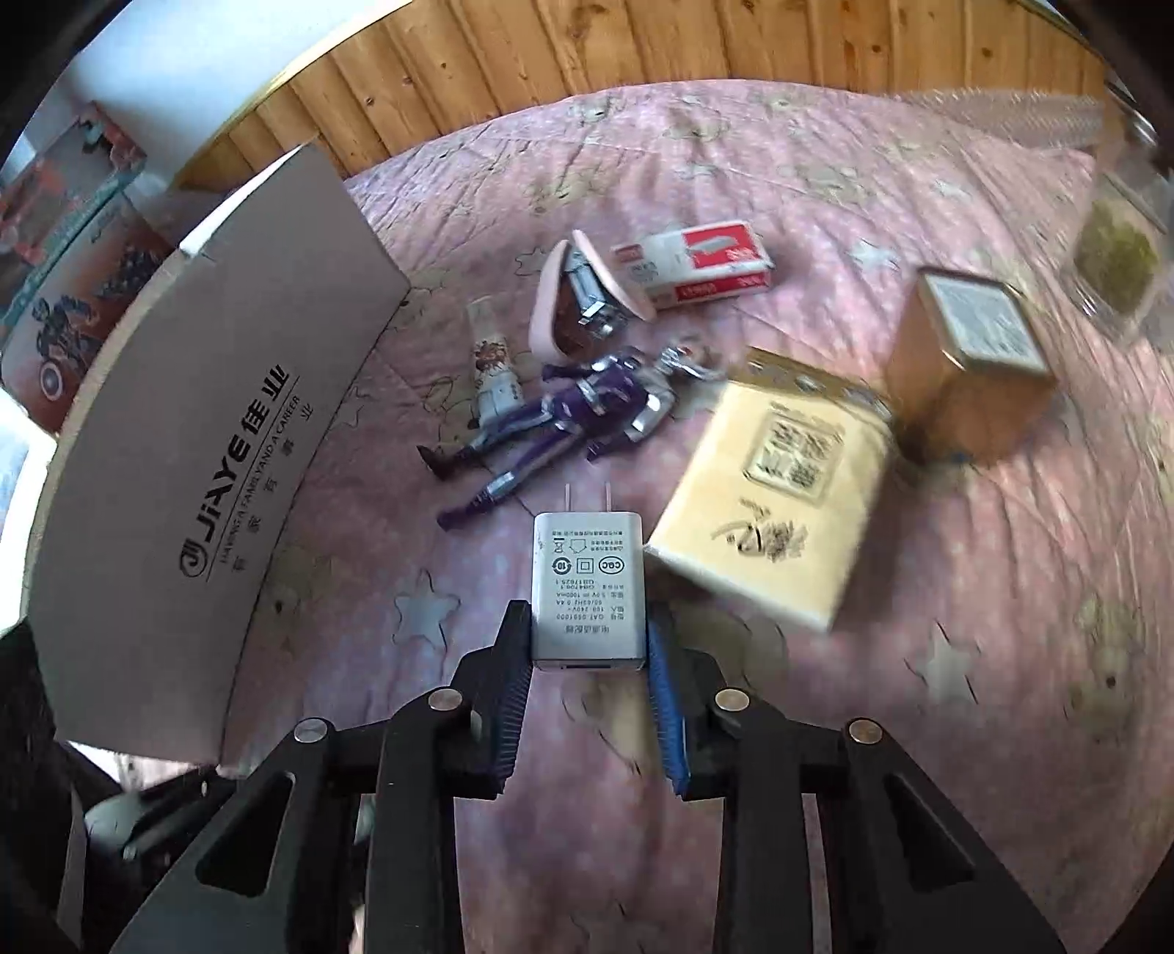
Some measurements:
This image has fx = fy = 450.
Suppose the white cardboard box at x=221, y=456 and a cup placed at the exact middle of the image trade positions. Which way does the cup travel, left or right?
Left
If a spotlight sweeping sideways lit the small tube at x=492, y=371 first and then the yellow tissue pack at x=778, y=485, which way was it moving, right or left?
Right
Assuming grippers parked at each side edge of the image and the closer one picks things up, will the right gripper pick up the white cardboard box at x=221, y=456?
No
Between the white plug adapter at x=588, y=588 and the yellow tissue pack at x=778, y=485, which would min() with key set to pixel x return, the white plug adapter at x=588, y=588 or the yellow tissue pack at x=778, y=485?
The white plug adapter
